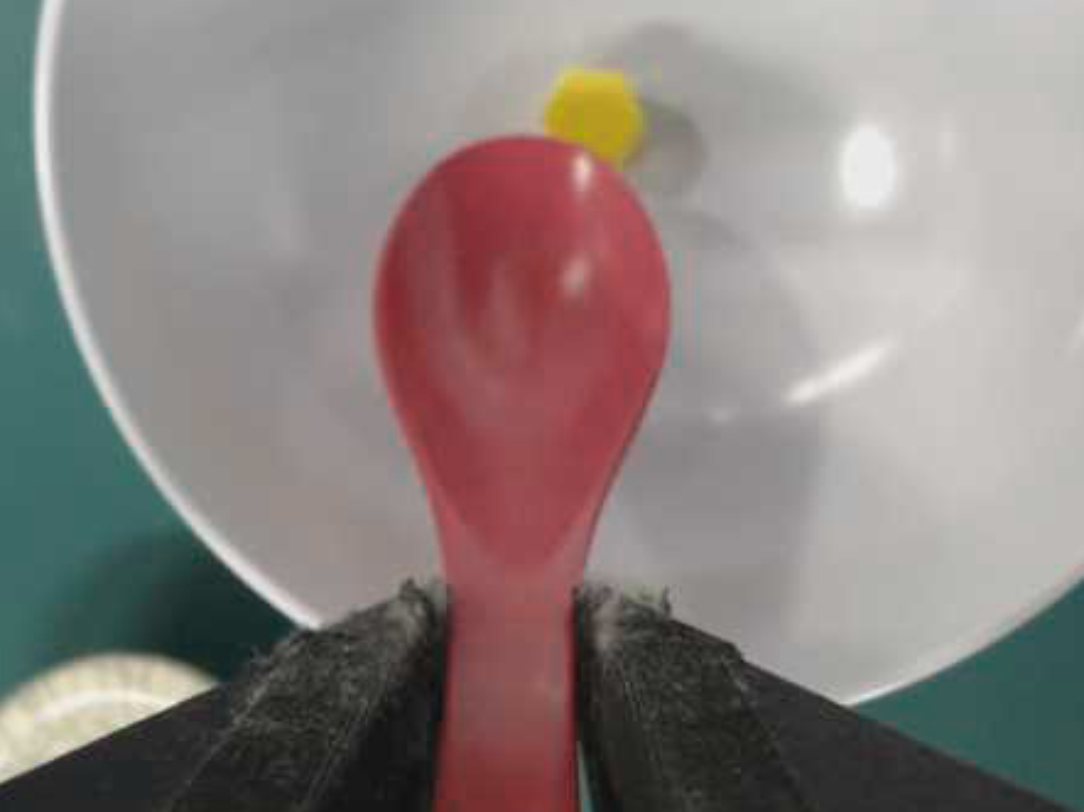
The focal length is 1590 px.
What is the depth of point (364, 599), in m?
0.191
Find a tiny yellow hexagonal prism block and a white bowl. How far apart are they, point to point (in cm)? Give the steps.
Tiny yellow hexagonal prism block: pixel (594, 114), depth: about 21.5 cm
White bowl: pixel (1036, 307), depth: about 20.6 cm
Difference in the image plane: about 6.3 cm
Depth difference = 21.5 - 20.6 = 0.9 cm
Straight-line distance = sqrt(difference in the image plane^2 + depth difference^2) = sqrt(6.3^2 + 0.9^2) = 6.4 cm
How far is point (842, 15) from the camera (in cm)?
22.4
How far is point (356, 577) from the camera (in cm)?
19.3
